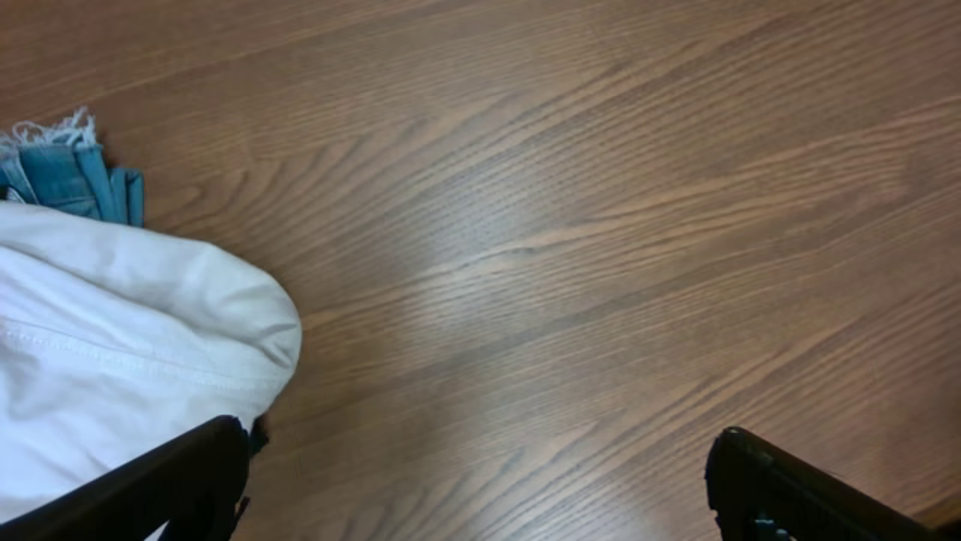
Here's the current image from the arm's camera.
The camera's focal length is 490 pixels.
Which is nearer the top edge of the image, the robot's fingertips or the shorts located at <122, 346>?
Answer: The shorts located at <122, 346> is nearer the top of the image than the robot's fingertips.
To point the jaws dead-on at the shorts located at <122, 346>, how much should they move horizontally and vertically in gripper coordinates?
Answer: Move the gripper 20.2cm to the left and 8.5cm down.
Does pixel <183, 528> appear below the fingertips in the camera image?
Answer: Yes.
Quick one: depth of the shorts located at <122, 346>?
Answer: I'd estimate 27.1cm.
